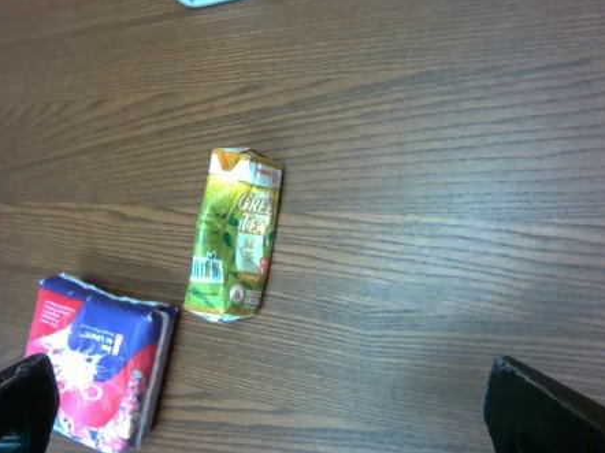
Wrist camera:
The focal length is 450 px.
* **the green packet at 234,240 length:** 13.4 cm
* **the green packet at 234,240 distance from viewpoint:** 35.6 cm
